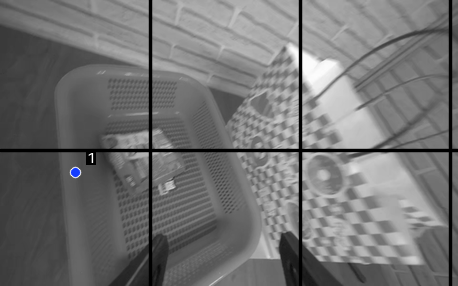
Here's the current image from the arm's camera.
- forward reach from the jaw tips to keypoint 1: 10.9 cm
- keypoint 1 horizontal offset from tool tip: Left 19.6 cm
